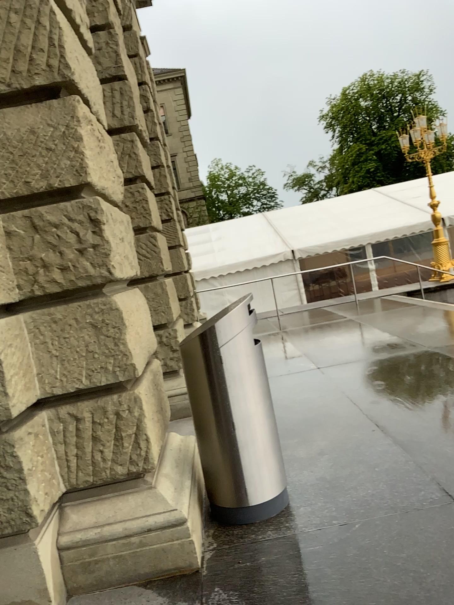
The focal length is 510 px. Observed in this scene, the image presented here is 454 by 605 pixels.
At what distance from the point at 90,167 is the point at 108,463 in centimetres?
154

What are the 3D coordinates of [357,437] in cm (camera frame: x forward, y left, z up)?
(382, -97, -103)

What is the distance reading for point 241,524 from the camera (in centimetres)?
287

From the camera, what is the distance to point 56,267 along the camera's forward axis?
100 inches

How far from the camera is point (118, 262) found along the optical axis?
8.77 feet

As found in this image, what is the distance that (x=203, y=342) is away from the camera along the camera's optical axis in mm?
2850

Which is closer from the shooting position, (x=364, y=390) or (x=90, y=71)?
(x=90, y=71)

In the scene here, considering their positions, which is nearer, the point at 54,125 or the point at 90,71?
the point at 54,125

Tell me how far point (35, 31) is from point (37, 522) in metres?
2.36

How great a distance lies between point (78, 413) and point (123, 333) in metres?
0.47

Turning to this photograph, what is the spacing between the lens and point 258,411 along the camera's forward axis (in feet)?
9.71

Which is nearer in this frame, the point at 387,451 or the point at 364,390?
the point at 387,451

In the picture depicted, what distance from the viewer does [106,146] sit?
296 cm

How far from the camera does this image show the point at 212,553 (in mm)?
2654

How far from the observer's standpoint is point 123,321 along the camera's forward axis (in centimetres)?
266

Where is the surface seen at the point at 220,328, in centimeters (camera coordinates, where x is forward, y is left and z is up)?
(284, 4, -16)

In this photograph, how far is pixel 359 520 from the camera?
8.81 ft

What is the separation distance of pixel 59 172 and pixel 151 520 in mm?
1798

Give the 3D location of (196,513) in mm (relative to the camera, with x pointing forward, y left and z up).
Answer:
(2826, 177, -1185)

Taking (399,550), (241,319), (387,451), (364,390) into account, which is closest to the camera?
(399,550)

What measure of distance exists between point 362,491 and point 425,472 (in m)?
0.43

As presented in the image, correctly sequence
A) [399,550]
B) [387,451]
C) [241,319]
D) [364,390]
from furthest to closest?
1. [364,390]
2. [387,451]
3. [241,319]
4. [399,550]

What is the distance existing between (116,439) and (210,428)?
23.5 inches
